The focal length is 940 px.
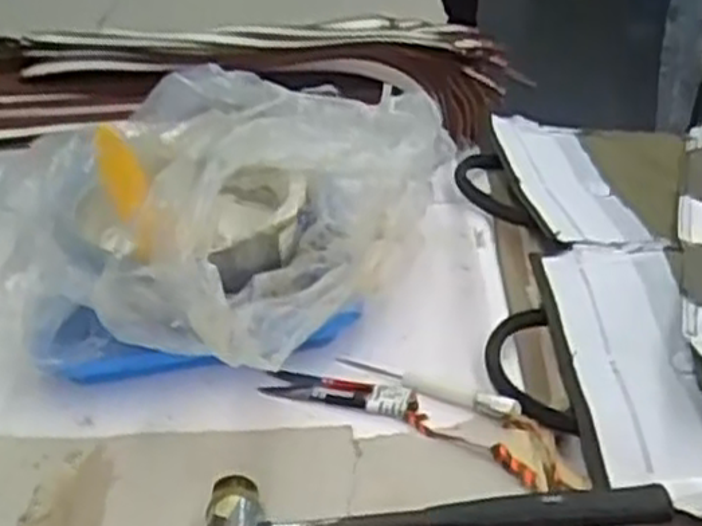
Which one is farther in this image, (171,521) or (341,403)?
(341,403)

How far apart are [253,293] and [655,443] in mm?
265

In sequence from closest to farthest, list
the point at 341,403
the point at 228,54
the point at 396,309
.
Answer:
the point at 341,403
the point at 396,309
the point at 228,54

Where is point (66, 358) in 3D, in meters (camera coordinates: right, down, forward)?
(-0.184, 0.062, 0.610)

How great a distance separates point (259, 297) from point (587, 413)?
21.9 centimetres

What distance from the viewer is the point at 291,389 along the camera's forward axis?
61.0 centimetres

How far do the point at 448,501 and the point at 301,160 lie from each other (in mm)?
206

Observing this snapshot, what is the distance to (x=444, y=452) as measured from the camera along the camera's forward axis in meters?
0.541

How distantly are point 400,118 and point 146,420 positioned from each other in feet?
0.853

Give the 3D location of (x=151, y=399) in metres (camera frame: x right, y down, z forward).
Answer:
(-0.129, 0.088, 0.609)

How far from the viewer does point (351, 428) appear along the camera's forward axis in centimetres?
57.3

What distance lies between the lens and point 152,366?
2.011ft

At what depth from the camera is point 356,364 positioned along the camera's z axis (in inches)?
24.66

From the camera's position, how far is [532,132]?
0.892 m

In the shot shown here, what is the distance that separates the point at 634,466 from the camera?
53.3 cm

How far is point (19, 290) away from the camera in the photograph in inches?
24.06

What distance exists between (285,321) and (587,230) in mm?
263

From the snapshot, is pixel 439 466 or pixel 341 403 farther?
pixel 341 403

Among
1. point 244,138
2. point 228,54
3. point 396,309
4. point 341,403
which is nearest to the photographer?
point 244,138

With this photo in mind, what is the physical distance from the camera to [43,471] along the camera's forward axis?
0.561 metres

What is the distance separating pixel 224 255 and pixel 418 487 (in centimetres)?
21.1

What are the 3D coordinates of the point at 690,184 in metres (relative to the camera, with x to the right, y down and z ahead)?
(0.299, -0.069, 0.822)

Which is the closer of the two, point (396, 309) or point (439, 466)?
point (439, 466)
